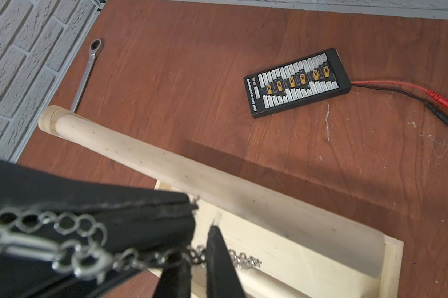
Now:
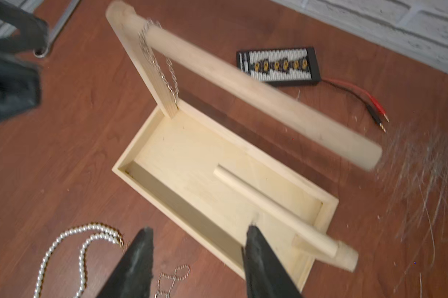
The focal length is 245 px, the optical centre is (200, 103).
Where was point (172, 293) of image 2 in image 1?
out of view
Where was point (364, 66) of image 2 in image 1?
[410, 52]
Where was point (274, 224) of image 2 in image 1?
[327, 286]
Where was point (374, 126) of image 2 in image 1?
[444, 129]
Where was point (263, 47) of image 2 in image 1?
[274, 64]
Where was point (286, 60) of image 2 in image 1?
[302, 73]
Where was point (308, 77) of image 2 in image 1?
[335, 86]
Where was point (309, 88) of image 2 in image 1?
[340, 97]
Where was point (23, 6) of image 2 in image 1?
[52, 85]
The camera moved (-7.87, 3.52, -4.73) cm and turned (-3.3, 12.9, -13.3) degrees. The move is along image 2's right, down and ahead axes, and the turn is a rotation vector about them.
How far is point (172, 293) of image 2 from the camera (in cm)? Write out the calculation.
Same point in image 1: out of view, so can't triangulate
Depth by eye ~ 34.7 cm
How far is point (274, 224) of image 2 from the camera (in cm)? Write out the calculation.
Same point in image 1: (327, 286)
Lens distortion: small, but non-square pixels can throw off triangulation
Depth by eye ~ 36.6 cm
